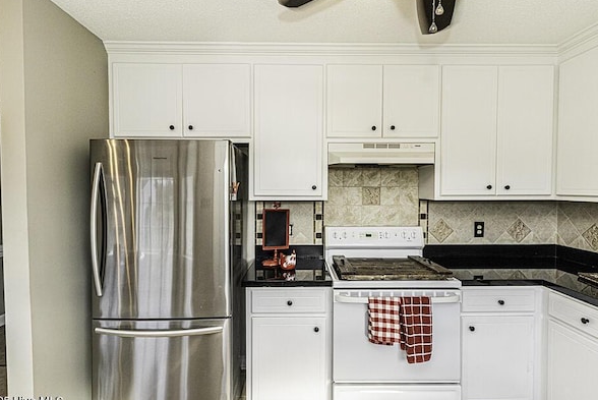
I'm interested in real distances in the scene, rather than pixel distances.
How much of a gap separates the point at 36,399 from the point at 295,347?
4.38 feet

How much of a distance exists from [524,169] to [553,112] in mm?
423

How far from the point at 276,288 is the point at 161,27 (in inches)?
67.0

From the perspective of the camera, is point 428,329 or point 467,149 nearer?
point 428,329

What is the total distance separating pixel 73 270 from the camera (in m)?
2.14

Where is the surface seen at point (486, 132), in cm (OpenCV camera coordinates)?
(126, -45, 265)

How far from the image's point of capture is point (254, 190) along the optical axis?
2649mm

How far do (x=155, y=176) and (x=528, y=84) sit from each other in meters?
2.46

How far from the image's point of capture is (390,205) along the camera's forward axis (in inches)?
117

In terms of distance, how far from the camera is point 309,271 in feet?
8.70

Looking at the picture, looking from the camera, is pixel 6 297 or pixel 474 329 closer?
pixel 6 297

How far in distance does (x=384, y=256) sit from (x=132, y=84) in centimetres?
212

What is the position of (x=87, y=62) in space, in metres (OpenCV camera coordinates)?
(-1.25, -0.82, 2.34)

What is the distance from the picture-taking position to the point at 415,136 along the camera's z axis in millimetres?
2646

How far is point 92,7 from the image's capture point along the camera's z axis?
206 centimetres

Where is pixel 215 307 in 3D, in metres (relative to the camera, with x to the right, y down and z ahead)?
(-0.46, 0.59, 2.15)

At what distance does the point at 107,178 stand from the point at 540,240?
3.03 metres

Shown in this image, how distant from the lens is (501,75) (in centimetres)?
265

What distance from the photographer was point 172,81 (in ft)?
8.50

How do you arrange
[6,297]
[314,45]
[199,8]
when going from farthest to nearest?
[314,45] > [199,8] > [6,297]

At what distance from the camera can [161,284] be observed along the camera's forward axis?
6.93ft

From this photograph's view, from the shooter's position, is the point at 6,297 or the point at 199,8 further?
the point at 199,8

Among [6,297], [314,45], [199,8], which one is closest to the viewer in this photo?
[6,297]
